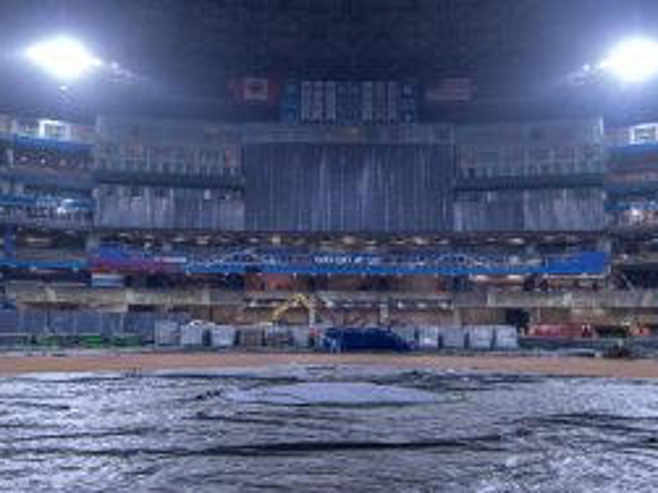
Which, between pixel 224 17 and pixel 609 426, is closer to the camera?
pixel 609 426

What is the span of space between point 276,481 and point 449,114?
62.6 m

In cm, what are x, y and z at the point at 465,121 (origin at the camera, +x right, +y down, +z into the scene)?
(1286, -1162, 6812)

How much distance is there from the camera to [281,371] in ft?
79.9

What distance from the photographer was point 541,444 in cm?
1034

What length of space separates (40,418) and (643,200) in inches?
2392

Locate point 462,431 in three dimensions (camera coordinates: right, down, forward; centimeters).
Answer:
(208, 282, 1135)

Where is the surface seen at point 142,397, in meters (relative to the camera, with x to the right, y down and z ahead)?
(-3.99, 3.25, 16.26)

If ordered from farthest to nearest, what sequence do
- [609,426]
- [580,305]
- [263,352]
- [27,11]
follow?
[580,305] > [27,11] > [263,352] > [609,426]

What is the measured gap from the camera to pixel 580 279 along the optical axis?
205 feet

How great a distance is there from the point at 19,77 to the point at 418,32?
33055 mm

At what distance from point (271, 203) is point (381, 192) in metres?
9.97

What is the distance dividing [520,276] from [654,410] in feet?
168

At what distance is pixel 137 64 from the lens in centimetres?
6252

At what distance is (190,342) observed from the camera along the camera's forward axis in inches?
1737

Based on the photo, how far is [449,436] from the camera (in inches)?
423

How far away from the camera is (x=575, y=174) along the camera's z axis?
65.3m

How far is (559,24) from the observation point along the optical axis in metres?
53.5

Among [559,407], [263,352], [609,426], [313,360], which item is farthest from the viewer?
[263,352]

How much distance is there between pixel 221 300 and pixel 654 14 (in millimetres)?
39951

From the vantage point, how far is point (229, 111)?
67761 millimetres

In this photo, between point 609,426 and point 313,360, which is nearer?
point 609,426
